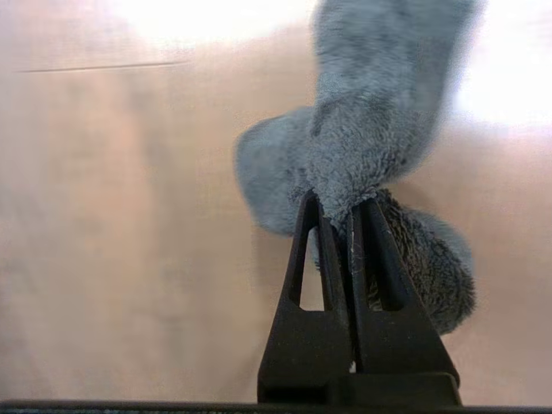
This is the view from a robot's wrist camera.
### How far into the scene is the point at 114,265, counting from the camera (cm)? Return JSON.
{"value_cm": 31.6}

### Which of the point at 495,235 and the point at 476,63 is the camera farther from? Return JSON.
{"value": "point at 495,235"}

### farther from camera: the point at 536,185 or the point at 223,264? Return JSON.
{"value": "point at 223,264"}

